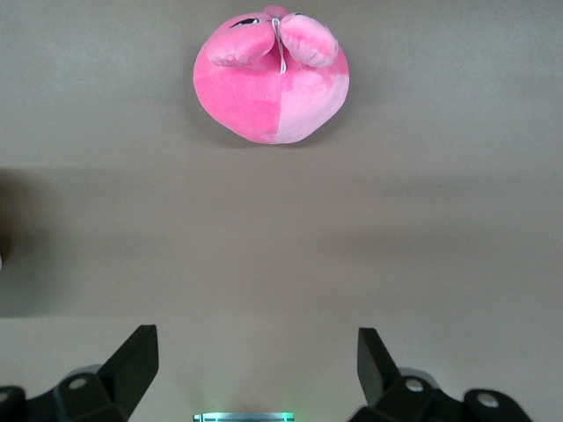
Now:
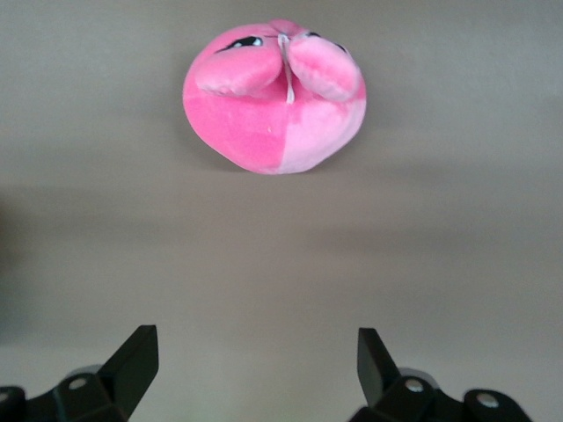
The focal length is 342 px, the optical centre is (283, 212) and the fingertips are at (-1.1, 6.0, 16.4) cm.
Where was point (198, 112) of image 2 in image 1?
[207, 89]
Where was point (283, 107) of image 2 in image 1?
[278, 76]
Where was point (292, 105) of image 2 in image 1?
[285, 75]
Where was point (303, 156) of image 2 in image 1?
[297, 122]
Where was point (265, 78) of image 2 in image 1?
[262, 48]
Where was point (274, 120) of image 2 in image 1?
[271, 87]
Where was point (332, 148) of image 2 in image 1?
[321, 116]
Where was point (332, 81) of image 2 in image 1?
[314, 48]
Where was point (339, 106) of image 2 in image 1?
[324, 76]
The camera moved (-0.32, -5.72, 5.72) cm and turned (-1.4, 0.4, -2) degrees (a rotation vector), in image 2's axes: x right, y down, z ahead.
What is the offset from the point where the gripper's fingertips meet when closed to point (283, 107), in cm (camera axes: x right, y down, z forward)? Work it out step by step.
In image 1: (278, 76)
Lens distortion: small
Corrected for the turn = (278, 76) rotated by (1.4, -0.4, 2) degrees = (280, 66)
Disparity in y = 66 - 107 = -41 px
Pixels from centre = 66 - 212 = -146 px
Depth = (focal length * move down - pixels from centre * move ahead) / disparity = (342 * (-5.72) - (-146) * 5.72) / (-41) = (-1956.24 - (-835.12)) / (-41) = -1121.12 / (-41) = 27.3 cm
Right of the camera = (x - centre x) * depth / focal length = (283 - 283) * 27.3 / 342 = 0.0 cm
Down from the camera = (y - centre y) * depth / focal length = (107 - 212) * 27.3 / 342 = -8.4 cm
From the fingertips = (right, down, depth) - fingertips = (0.0, -8.4, 27.3) - (-1.1, 6.0, 16.4) = (1.1, -14.4, 10.9) cm
Would the fingertips close on that exact spot? no
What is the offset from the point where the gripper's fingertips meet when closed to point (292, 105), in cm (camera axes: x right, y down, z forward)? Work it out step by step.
In image 1: (285, 75)
Lens distortion: small
Corrected for the turn = (285, 75) rotated by (1.4, -0.4, 2) degrees = (288, 65)
Disparity in y = 65 - 105 = -40 px
Pixels from centre = 65 - 212 = -147 px
Depth = (focal length * move down - pixels from centre * move ahead) / disparity = (342 * (-5.72) - (-147) * 5.72) / (-40) = (-1956.24 - (-840.84)) / (-40) = -1115.4 / (-40) = 27.9 cm
Right of the camera = (x - centre x) * depth / focal length = (292 - 283) * 27.9 / 342 = 0.7 cm
Down from the camera = (y - centre y) * depth / focal length = (105 - 212) * 27.9 / 342 = -8.7 cm
From the fingertips = (right, down, depth) - fingertips = (0.7, -8.7, 27.9) - (-1.1, 6.0, 16.4) = (1.8, -14.7, 11.5) cm
Would the fingertips close on that exact spot? no
